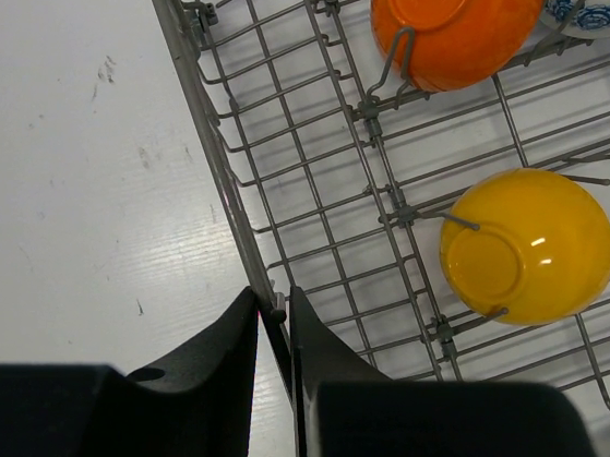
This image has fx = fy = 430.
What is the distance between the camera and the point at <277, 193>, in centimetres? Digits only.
37.3
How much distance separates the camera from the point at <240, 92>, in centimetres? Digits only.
37.6
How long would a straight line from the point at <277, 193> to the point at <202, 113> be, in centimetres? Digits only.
22.6
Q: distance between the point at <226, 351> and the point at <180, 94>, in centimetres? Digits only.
34.2
